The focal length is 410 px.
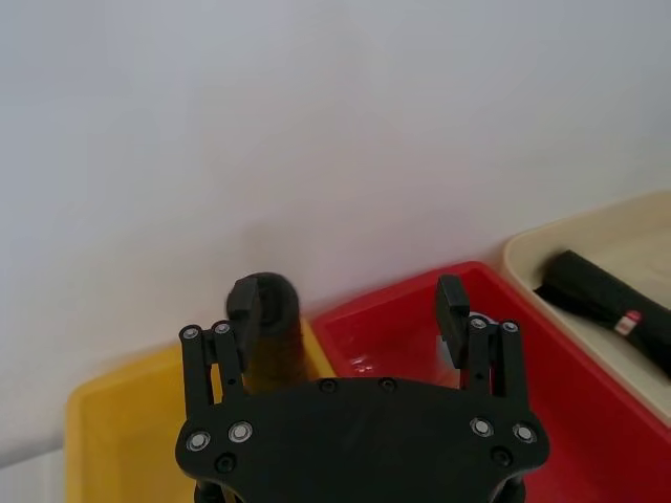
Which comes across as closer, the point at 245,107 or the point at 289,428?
the point at 289,428

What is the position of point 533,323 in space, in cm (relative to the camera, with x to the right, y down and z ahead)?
(16.9, 6.0, 34.8)

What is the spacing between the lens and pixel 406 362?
15.48 inches

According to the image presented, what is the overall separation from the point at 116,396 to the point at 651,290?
1.897 ft

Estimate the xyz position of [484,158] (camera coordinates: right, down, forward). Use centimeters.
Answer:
(12.4, -7.8, 34.0)

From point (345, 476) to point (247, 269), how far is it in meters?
0.227

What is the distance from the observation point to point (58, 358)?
0.967ft

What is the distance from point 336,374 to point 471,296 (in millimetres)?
168

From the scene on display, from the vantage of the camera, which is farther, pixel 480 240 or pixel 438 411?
pixel 480 240

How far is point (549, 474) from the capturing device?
321 millimetres

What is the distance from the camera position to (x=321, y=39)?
228 mm

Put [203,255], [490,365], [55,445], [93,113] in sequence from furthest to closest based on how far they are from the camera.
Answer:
[55,445]
[203,255]
[93,113]
[490,365]

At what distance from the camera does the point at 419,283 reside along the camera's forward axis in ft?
1.256

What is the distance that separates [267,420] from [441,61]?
25.0cm

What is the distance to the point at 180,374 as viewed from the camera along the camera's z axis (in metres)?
0.320

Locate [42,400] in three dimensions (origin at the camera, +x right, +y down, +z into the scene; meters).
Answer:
(-0.222, 0.113, 0.311)

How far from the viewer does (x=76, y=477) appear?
0.251 m

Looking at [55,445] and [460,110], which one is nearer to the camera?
[460,110]

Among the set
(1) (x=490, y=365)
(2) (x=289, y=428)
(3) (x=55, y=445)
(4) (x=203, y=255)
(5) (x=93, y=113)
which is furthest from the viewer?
(3) (x=55, y=445)

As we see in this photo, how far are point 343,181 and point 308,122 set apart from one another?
0.054m

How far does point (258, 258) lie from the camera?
304mm

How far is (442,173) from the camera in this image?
330 millimetres

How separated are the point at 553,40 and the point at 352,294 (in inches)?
9.82
